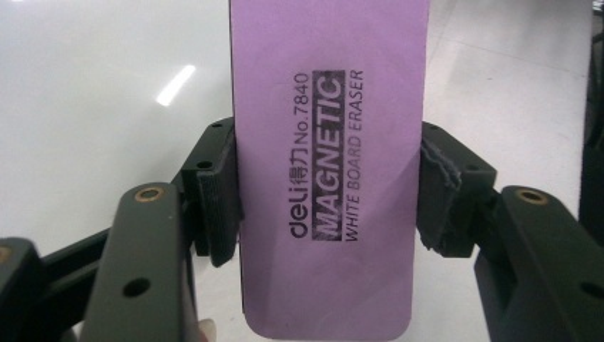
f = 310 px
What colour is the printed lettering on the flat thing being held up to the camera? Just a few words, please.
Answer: Black or dark grey
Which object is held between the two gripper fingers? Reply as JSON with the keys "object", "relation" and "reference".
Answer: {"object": "purple whiteboard eraser", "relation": "between", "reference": "black gripper fingers"}
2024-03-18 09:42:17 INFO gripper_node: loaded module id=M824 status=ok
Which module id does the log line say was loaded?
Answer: The log line says module M824 was loaded.
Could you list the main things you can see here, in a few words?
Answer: Purple whiteboard eraser, black gripper fingers, pale surface
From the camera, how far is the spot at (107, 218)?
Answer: 191 mm
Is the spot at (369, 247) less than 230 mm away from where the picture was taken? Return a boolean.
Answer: true
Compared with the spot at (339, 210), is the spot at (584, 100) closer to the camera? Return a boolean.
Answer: false
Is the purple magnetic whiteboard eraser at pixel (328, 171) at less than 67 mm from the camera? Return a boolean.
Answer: false
